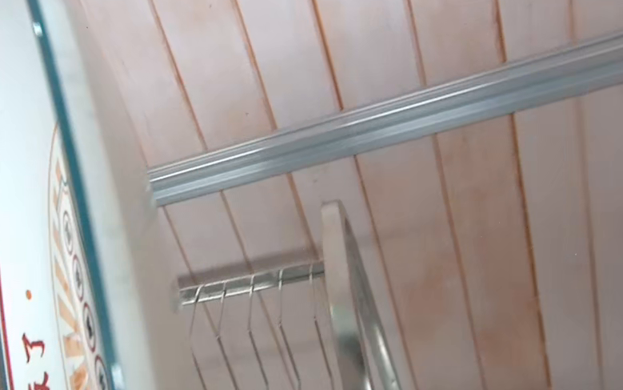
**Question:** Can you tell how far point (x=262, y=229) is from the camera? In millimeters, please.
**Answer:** 593

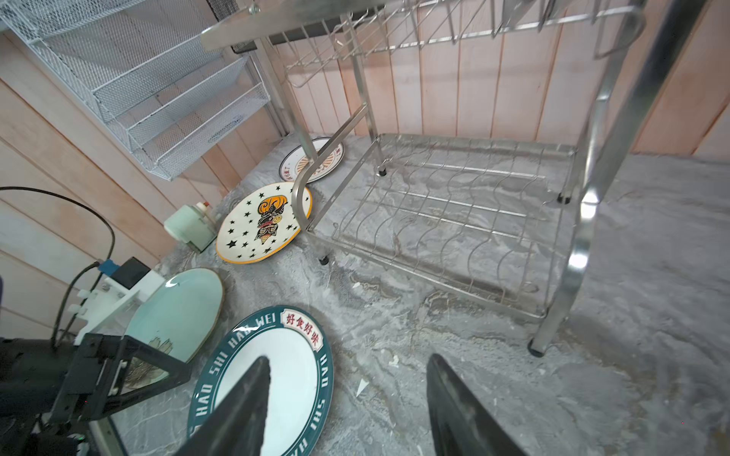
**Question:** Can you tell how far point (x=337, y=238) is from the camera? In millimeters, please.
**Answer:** 476

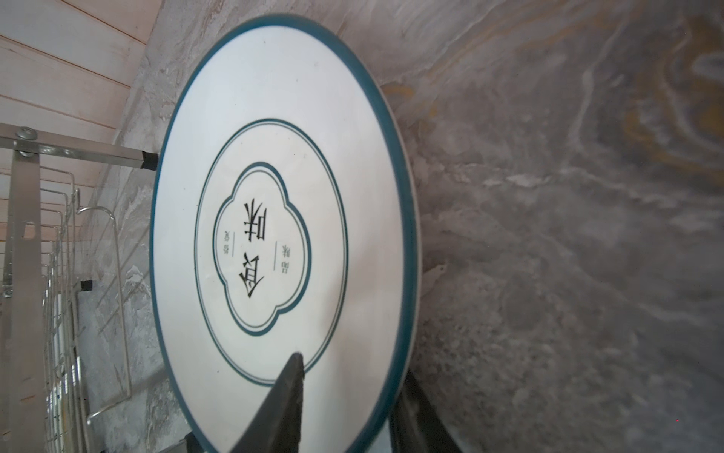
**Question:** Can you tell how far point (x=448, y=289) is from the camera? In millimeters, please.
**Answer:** 87

